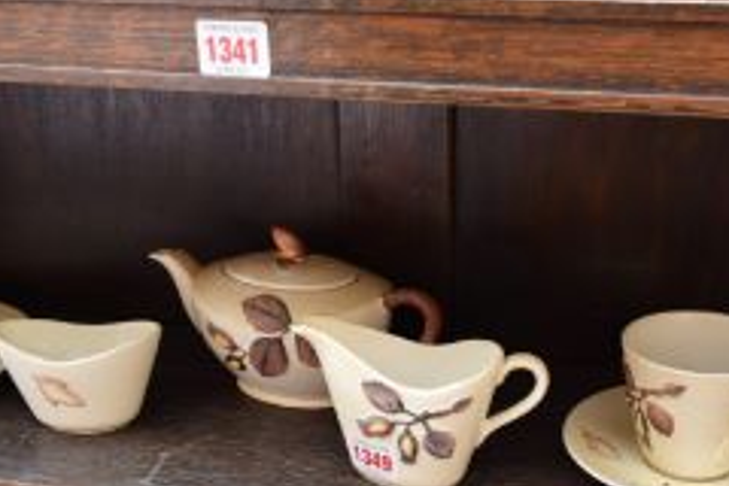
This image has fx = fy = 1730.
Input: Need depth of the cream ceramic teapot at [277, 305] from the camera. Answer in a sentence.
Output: The depth of the cream ceramic teapot at [277, 305] is 97.6 cm.
